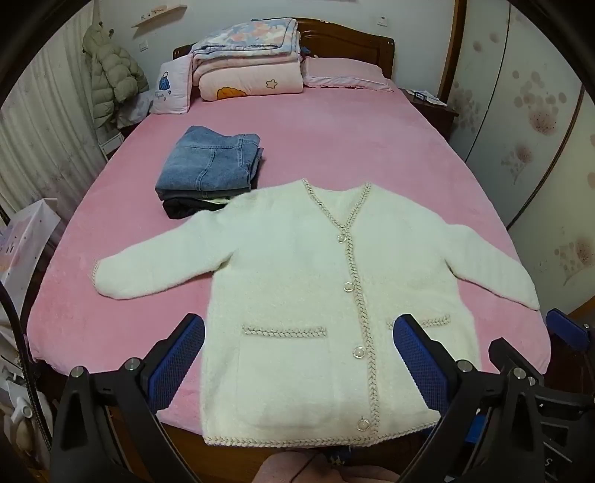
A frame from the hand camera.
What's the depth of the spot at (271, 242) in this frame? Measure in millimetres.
About 511 mm.
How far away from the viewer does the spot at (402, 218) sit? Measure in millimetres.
About 554 mm.
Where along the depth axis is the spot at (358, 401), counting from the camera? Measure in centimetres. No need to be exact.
About 31 cm.
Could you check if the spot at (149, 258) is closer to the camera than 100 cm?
Yes.
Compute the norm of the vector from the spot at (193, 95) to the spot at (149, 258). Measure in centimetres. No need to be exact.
About 126 cm.
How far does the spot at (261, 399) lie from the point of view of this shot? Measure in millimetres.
About 319 mm.
